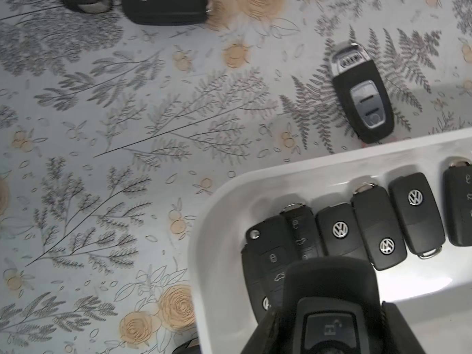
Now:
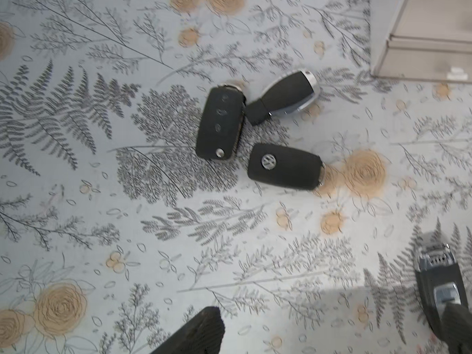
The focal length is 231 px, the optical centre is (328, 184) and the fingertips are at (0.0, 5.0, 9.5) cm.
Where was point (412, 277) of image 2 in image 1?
[332, 93]
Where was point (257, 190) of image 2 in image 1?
[147, 37]
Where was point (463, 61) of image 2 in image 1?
out of view
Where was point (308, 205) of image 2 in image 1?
[206, 42]
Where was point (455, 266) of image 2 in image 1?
[372, 66]
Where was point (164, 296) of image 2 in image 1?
[82, 164]
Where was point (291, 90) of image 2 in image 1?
out of view
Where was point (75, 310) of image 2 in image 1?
out of view
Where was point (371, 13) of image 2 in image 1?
out of view
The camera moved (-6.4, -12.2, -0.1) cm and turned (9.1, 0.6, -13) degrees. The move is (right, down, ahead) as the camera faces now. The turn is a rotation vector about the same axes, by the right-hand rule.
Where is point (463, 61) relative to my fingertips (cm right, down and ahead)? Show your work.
Same point in image 1: out of view, so can't triangulate
Depth ≈ 21.1 cm
Right of the camera ≈ 12.4 cm
Down from the camera ≈ -10.5 cm
Offset = (right, down, depth) - fingertips = (12.4, -10.5, 21.1) - (0.0, 5.0, 9.5) = (12.4, -15.5, 11.6) cm
Between the fingers? no
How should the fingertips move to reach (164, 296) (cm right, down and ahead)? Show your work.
Same point in image 1: (82, 164)
Lens distortion: small
With the camera's turn undone = (82, 164) rotated by (-9.1, -0.6, 13) degrees = (88, 146)
Parallax in y = 146 - 296 = -150 px
Pixels from centre = 146 - 184 = -38 px
Depth = (focal length * move down - pixels from centre * move ahead) / parallax = (231 * (-12.2) - (-38) * (-0.1)) / (-150) = (-2818.2 - 3.8) / (-150) = -2822 / (-150) = 18.8 cm
Right of the camera ≈ -13.4 cm
Down from the camera ≈ 8.6 cm
Offset = (right, down, depth) - fingertips = (-13.4, 8.6, 18.8) - (0.0, 5.0, 9.5) = (-13.4, 3.6, 9.3) cm
Between the fingers? no
